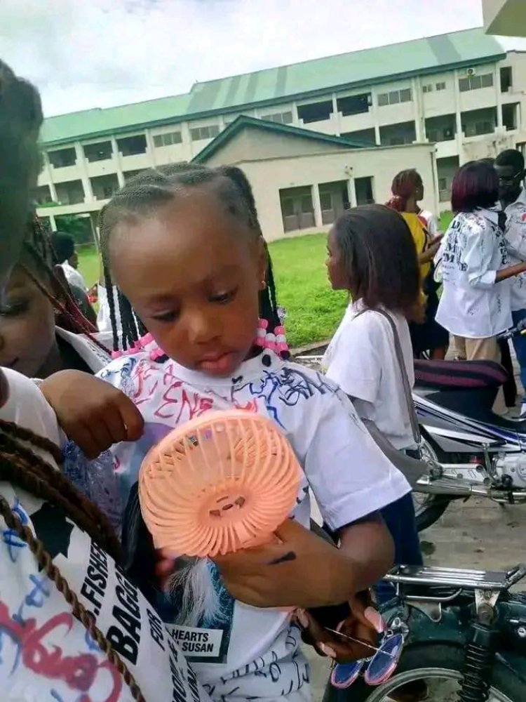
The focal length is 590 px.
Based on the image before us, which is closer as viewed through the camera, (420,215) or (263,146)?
(420,215)

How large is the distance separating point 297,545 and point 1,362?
0.76 meters

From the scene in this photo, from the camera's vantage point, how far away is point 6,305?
3.56ft

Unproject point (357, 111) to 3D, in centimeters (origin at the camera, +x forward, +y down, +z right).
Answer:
(2748, -1112, 439)

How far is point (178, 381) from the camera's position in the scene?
3.34ft

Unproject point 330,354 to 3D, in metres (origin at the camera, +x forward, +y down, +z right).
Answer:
(2.41, 0.02, 0.28)

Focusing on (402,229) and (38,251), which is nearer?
(38,251)

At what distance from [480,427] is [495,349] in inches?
46.0

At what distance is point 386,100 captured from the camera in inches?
1056

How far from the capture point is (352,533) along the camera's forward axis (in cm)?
92

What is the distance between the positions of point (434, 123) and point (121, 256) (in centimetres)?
3149

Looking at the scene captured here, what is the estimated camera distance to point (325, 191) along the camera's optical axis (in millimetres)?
22047

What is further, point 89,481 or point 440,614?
point 440,614

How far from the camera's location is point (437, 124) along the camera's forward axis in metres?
29.2

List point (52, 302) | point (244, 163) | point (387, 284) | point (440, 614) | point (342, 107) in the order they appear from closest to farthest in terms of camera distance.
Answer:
point (52, 302), point (440, 614), point (387, 284), point (244, 163), point (342, 107)

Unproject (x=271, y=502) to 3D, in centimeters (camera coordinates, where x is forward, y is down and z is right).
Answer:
(69, 18, 1)

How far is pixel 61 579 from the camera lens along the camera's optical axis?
0.62m

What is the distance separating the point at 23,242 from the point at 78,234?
4.85 feet

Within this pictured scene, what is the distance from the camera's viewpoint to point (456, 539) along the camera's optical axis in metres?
3.18

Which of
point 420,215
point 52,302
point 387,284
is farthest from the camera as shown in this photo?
point 420,215

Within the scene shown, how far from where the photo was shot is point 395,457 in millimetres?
2209

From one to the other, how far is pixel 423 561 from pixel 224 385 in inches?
92.3

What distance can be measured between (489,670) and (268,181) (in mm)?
19035
